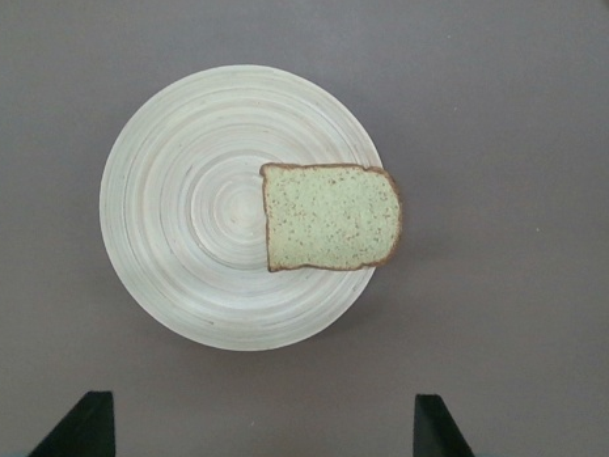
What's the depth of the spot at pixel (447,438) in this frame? The camera is 12.4 cm from the spot at pixel (447,438).
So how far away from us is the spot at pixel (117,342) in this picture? The depth is 58.7 cm.
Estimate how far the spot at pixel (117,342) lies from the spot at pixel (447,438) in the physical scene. It's about 53.3 cm.
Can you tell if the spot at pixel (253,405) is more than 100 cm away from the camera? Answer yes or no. No
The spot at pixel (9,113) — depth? The camera is 53.7 cm from the spot at pixel (9,113).
